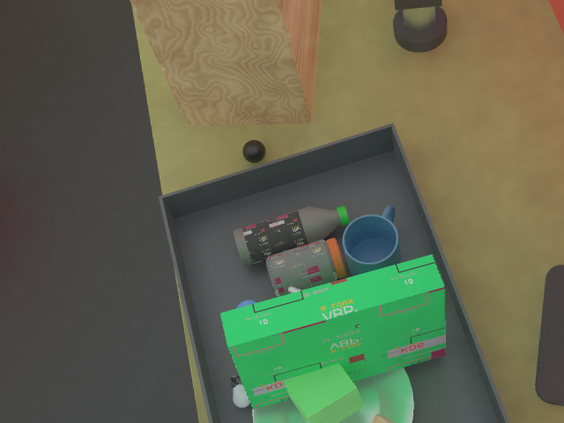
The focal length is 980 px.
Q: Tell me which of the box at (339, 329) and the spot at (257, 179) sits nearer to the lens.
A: the box at (339, 329)
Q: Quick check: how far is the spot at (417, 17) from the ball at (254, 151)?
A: 0.36m
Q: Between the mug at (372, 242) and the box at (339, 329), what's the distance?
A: 0.29m
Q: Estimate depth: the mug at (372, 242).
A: 1.56m
